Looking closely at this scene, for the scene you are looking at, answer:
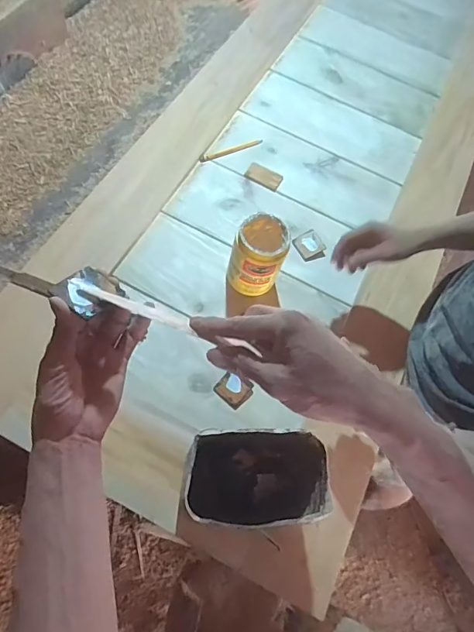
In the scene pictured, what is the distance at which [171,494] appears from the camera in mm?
658

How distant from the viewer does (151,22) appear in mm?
1160

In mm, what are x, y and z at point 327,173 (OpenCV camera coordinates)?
(206, -326, 993)

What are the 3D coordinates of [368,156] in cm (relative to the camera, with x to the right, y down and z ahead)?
(30.7, -37.2, 101.6)

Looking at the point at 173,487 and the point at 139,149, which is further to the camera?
the point at 139,149

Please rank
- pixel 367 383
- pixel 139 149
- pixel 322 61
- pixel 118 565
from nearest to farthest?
1. pixel 367 383
2. pixel 139 149
3. pixel 322 61
4. pixel 118 565

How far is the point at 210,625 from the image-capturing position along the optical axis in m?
0.665

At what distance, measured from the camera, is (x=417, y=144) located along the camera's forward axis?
103.3 cm

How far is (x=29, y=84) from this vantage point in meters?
1.001

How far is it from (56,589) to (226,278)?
0.569m

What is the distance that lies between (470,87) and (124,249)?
0.968 metres

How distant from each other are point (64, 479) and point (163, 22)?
1.218 m

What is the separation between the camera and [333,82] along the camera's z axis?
3.714 feet

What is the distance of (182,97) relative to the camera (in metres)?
1.006

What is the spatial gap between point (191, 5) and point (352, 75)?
19.72 inches

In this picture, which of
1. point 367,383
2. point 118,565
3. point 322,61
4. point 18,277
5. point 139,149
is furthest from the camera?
point 118,565

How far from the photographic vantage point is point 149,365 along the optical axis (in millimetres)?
754

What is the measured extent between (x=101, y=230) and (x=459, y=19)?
1.221m

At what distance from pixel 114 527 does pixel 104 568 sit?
100.3 centimetres

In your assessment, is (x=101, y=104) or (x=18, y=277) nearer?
(x=18, y=277)

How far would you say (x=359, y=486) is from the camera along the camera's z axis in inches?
27.09

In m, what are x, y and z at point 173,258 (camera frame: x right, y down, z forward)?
(-0.123, -0.112, 0.845)

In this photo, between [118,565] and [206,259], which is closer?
[206,259]
